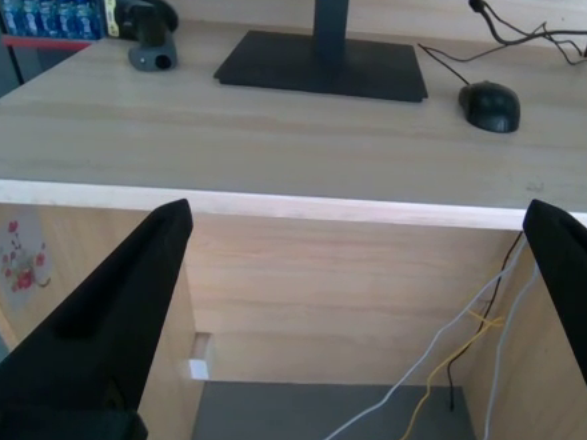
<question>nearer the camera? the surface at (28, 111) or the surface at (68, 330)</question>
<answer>The surface at (68, 330).</answer>
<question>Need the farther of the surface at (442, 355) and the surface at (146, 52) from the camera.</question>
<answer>The surface at (442, 355).</answer>
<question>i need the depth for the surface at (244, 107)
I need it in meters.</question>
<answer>Approximately 0.407 m.</answer>
